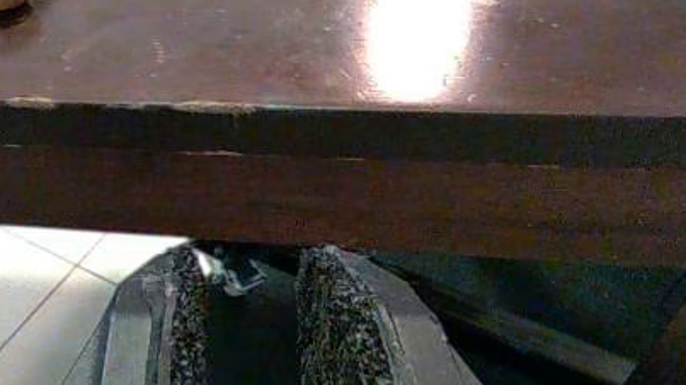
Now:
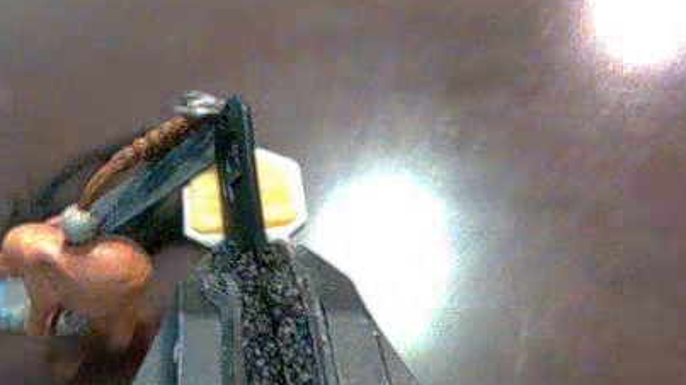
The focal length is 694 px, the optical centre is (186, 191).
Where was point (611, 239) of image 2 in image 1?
out of view
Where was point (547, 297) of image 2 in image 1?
out of view
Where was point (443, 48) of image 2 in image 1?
out of view
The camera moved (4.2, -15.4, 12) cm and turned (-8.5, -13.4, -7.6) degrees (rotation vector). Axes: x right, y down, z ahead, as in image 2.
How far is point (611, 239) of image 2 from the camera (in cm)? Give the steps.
In image 1: out of view, so can't triangulate
Depth by eye: about 12.6 cm
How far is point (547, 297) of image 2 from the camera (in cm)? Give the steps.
In image 1: out of view, so can't triangulate
Depth by eye: about 12.1 cm
